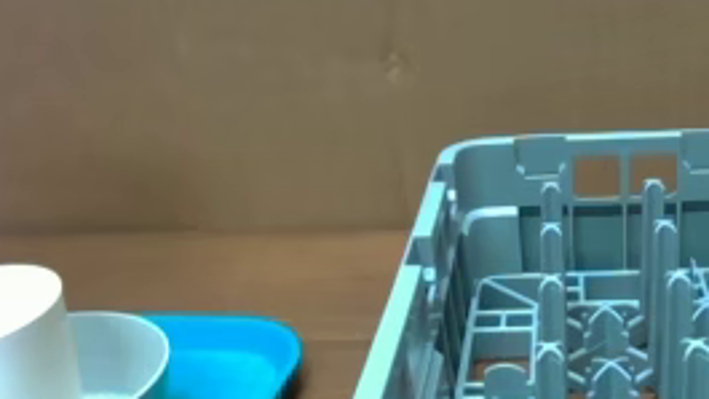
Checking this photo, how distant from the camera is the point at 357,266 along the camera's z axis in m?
0.613

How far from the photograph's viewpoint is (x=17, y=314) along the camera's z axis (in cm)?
39.5

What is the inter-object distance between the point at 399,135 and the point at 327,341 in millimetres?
178

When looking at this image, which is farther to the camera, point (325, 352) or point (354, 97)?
point (354, 97)

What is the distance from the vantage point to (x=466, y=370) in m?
0.442

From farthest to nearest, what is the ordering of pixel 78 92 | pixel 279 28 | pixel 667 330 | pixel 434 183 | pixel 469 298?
pixel 78 92
pixel 279 28
pixel 469 298
pixel 434 183
pixel 667 330

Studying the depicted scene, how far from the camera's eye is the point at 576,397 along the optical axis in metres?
0.425

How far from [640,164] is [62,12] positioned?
16.42 inches

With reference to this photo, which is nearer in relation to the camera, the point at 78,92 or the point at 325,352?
the point at 325,352

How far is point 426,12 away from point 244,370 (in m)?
0.264

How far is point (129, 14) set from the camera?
653 millimetres

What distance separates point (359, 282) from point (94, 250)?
0.225 meters

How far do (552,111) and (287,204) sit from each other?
214 millimetres

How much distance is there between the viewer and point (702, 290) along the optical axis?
1.526ft

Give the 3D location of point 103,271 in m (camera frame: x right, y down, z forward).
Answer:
(-0.173, 0.053, 0.662)

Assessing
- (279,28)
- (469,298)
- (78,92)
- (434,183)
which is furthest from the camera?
(78,92)

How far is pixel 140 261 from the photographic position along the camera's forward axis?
0.674 m

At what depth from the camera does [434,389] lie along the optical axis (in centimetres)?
34.8

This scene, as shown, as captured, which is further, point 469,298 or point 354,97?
point 354,97

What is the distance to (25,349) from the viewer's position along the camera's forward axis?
1.268 feet

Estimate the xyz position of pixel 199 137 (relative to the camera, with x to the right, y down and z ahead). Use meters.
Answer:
(-0.109, -0.044, 0.678)

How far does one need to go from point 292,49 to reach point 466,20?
0.406ft

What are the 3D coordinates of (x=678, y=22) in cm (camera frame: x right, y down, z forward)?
(21.0, -11.7, 54.7)
